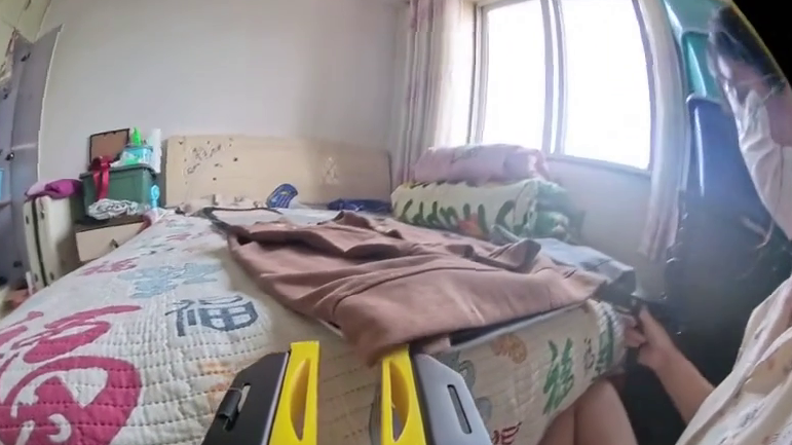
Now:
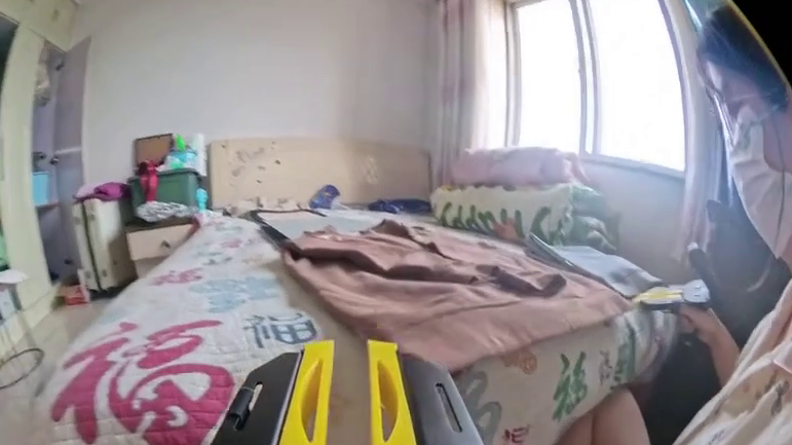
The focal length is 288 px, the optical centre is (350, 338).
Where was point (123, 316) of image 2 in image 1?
[36, 305]
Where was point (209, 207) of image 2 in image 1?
[161, 205]
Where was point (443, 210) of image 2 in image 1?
[403, 208]
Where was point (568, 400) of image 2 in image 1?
[557, 392]
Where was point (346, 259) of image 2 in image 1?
[300, 242]
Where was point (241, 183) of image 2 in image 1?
[197, 180]
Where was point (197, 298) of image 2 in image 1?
[123, 285]
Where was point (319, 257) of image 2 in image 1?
[269, 240]
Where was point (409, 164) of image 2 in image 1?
[369, 165]
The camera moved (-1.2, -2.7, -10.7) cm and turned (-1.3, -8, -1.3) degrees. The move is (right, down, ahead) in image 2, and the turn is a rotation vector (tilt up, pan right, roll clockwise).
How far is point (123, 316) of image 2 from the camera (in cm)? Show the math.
Same point in image 1: (36, 305)
Lens distortion: too large to triangulate
Estimated depth ~ 46.9 cm
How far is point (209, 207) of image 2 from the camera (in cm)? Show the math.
Same point in image 1: (161, 205)
Lens distortion: too large to triangulate
Estimated depth ~ 261.8 cm
